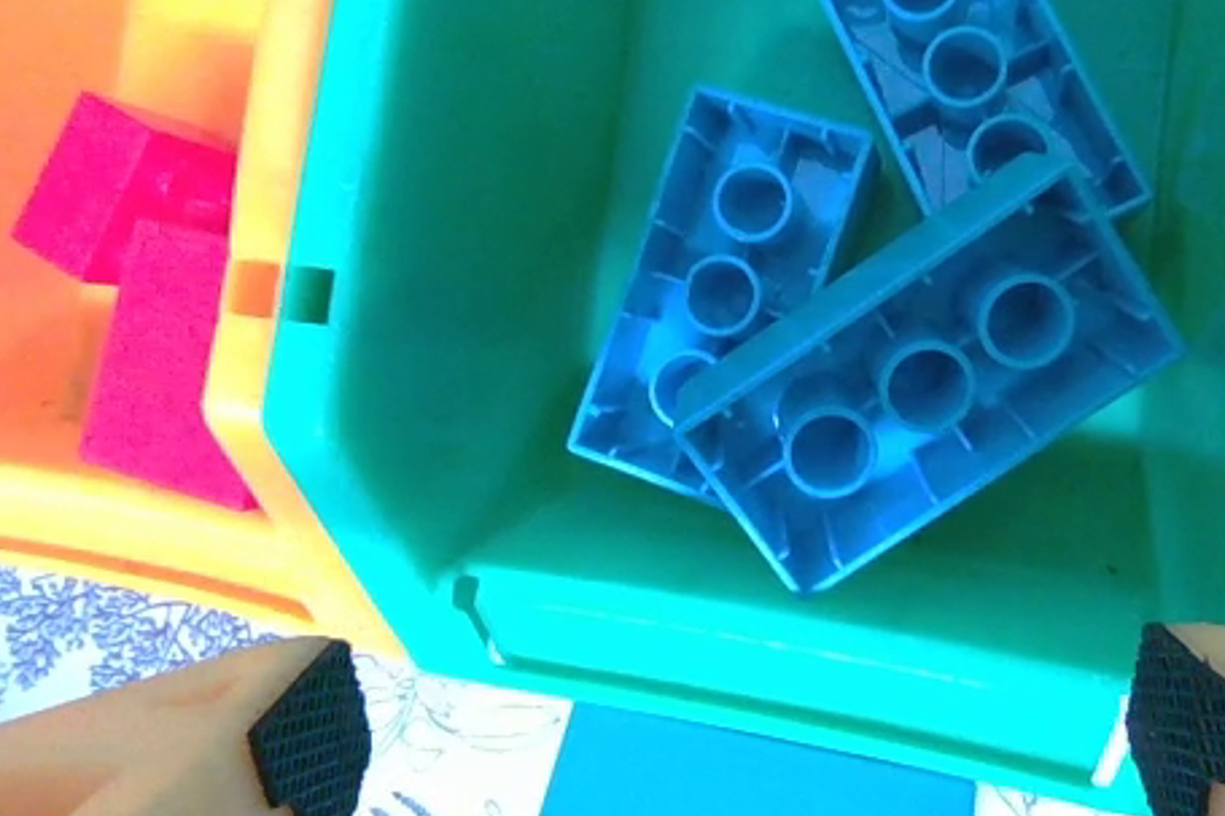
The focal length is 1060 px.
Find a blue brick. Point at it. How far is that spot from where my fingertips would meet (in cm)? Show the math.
Where the fingertips would meet: at (748, 679), depth ≈ 9.3 cm
Blue brick: at (962, 57), depth ≈ 16.8 cm
Ahead = object depth - fingertip depth = 16.8 - 9.3 = 7.5 cm
Right of the fingertips ≈ 3.5 cm
Down from the fingertips ≈ -7.1 cm
Distance = √(ahead² + right² + down²) = √(7.5² + 3.5² + (-7.1)²) = 10.9 cm
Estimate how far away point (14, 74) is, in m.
0.214
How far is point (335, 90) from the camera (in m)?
0.129
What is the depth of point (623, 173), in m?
0.200
